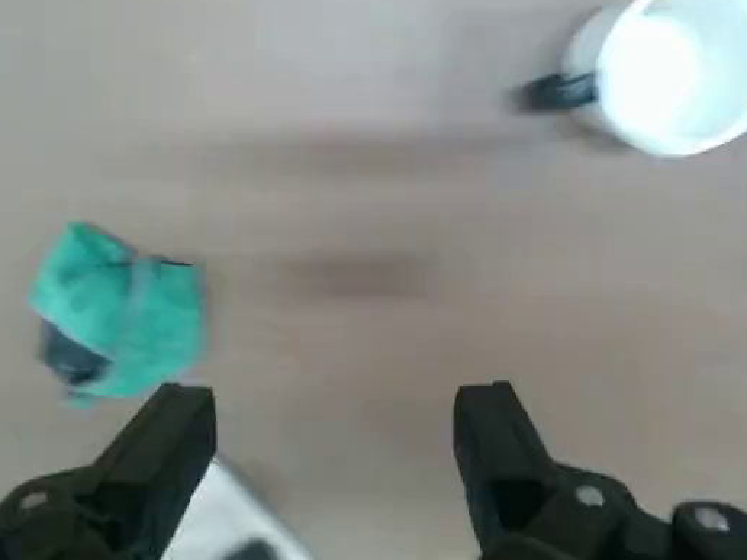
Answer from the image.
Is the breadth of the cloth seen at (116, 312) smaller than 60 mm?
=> No.
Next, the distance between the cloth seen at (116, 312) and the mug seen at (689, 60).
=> 427 mm.
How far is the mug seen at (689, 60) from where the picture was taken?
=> 355 mm.
